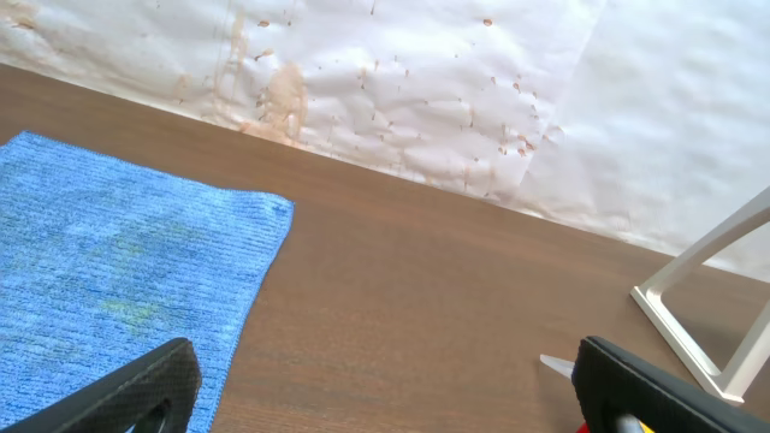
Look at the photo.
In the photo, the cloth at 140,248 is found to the left of the gripper.
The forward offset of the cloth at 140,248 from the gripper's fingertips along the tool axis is 0.20 m.
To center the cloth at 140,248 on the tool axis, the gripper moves 0.22 m to the left and 0.10 m down.
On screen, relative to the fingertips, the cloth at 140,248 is higher.
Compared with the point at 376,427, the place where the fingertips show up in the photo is higher.
